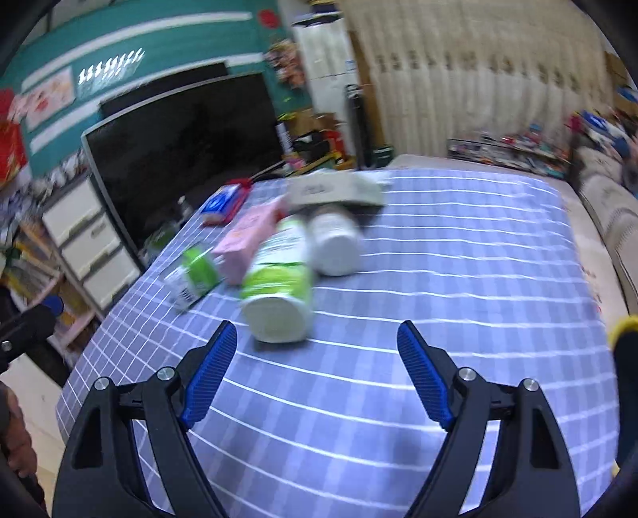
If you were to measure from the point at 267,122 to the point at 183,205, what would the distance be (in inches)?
40.77

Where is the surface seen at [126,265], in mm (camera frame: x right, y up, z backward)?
(-1015, -21, -1023)

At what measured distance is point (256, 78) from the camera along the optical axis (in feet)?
4.987

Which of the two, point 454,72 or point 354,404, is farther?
point 454,72

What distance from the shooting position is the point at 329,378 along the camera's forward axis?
161 millimetres

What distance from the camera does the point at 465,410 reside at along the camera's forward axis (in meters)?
0.053

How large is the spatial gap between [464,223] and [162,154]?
1.619m

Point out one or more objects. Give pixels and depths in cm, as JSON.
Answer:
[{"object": "coconut bottle", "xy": [279, 287], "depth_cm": 16.8}]

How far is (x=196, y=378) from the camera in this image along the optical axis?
0.239 feet

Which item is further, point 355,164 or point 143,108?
point 355,164

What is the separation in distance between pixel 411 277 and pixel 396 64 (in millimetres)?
2815

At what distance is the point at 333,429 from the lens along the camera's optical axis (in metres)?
0.130

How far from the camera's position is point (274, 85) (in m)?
1.881

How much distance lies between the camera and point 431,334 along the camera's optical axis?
0.547 feet

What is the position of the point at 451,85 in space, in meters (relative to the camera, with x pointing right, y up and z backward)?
(1.405, 1.822, -1.766)

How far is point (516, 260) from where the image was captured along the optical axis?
0.632ft

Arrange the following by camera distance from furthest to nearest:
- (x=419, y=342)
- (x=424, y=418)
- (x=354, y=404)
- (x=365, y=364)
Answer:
(x=365, y=364), (x=354, y=404), (x=424, y=418), (x=419, y=342)

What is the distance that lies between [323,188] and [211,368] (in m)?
0.206
